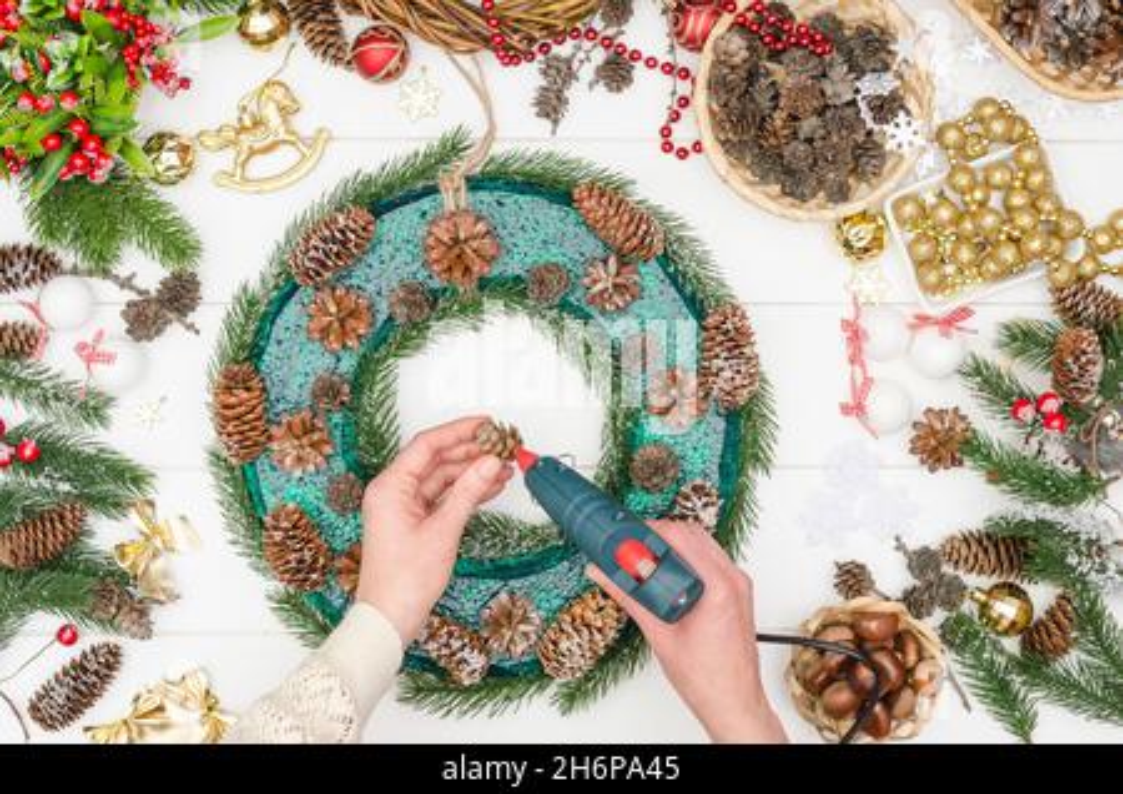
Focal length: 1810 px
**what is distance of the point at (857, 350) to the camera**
The camera is 1298 millimeters from the point at (857, 350).

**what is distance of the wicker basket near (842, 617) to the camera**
The camera is 1250 millimeters from the wicker basket near (842, 617).

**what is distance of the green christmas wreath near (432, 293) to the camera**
The camera is 1286 millimeters from the green christmas wreath near (432, 293).

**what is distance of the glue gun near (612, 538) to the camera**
The camera is 1142 millimeters from the glue gun near (612, 538).

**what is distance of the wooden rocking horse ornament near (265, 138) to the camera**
The camera is 1300 millimeters from the wooden rocking horse ornament near (265, 138).

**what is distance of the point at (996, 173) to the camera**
The camera is 1269 millimeters from the point at (996, 173).

